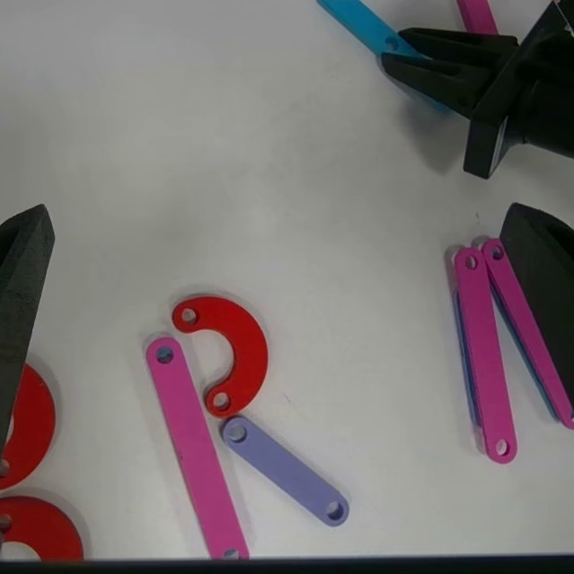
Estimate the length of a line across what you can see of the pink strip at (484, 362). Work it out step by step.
Actual size ≈ 13.0 cm
Edge pixels: (465, 249), (501, 462)
Size in the image = sqrt((501 - 465)^2 + (462 - 249)^2) = 216 px
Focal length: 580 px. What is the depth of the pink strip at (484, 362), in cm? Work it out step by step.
Distance = focal length * actual size / size in the image = 580 * 13.0 / 216 = 34.9 cm
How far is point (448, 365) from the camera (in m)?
0.357
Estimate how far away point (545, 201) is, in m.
0.390
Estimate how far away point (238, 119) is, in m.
0.359
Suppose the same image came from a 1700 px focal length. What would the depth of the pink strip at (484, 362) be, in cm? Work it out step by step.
Distance = focal length * actual size / size in the image = 1700 * 13.0 / 216 = 102.3 cm
